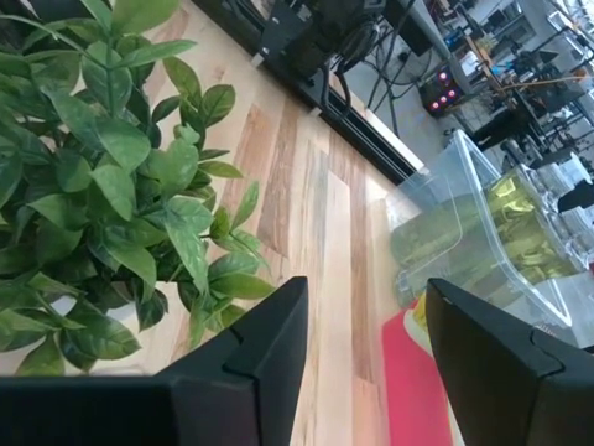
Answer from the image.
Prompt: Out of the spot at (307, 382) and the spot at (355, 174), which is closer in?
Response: the spot at (307, 382)

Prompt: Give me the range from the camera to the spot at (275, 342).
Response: around 70 millimetres

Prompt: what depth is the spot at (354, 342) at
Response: around 405 millimetres

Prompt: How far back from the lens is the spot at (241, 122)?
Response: around 463 millimetres

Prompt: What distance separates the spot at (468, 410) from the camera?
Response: around 79 millimetres

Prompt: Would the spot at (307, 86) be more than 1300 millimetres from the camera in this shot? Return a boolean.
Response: false

